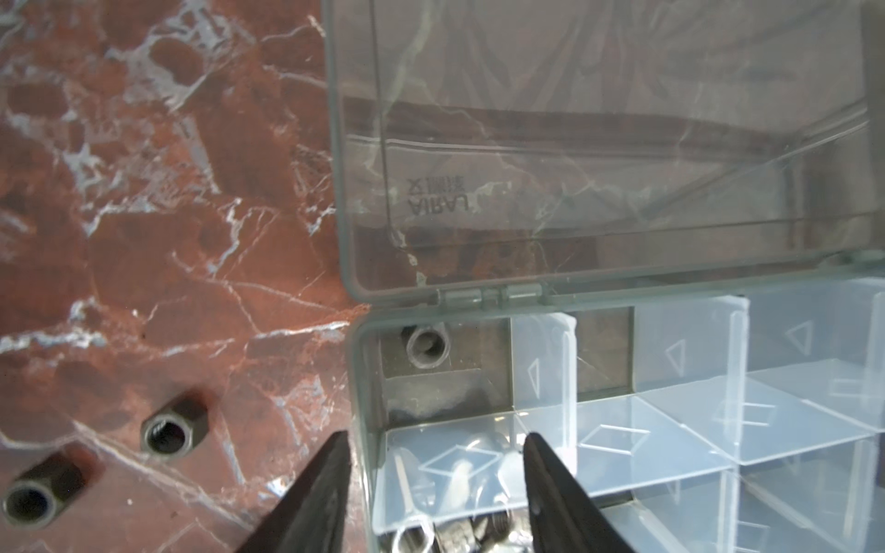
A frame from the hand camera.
Q: How far in the gripper's pointing direction does the black nut at column 176, row 427 lie beyond the fingertips? Tell me briefly.
A: The black nut at column 176, row 427: 1.5 in.
Q: Which way is the black nut at column 176, row 427 from the fingertips, left or right, and how far? Tell me briefly.
A: 4.7 in to the left, approximately.
